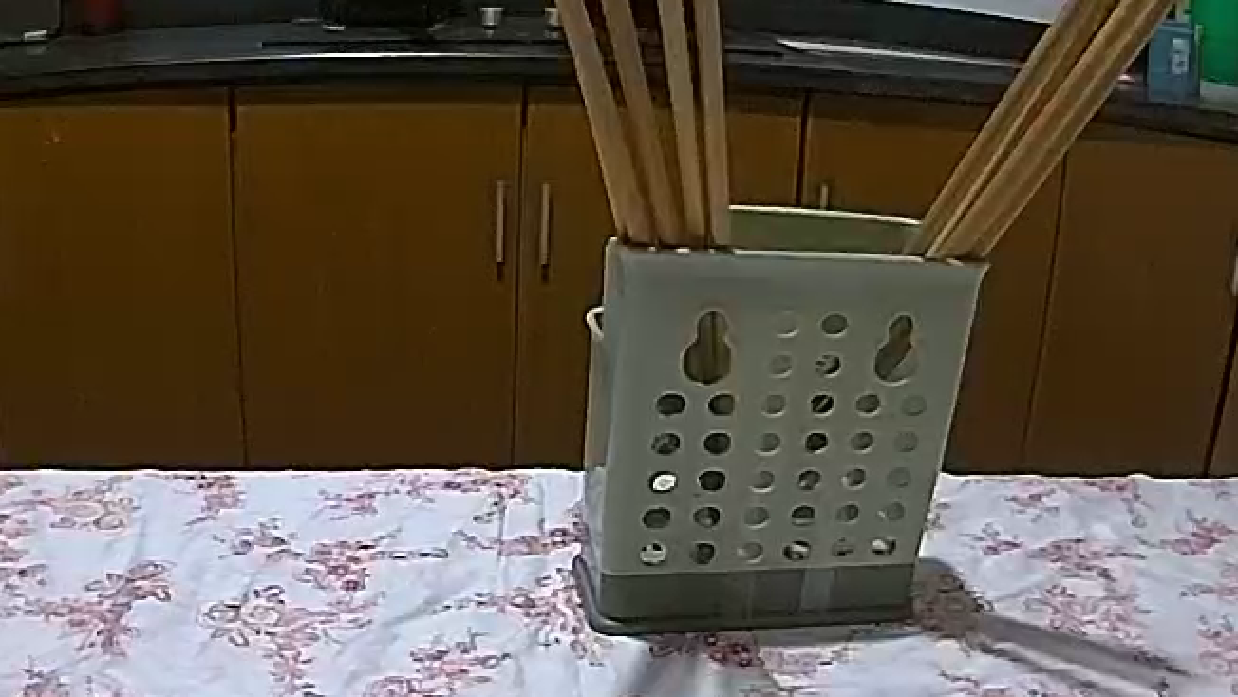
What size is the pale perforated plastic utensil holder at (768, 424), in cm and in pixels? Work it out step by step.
Actual span: about 15.4 cm
Opposite edges: (771, 627), (790, 209)
Span in the image = sqrt((790 - 771)^2 + (627 - 209)^2) = 418 px
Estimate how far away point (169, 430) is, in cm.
160.2
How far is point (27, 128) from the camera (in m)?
1.42
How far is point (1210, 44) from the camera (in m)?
1.70
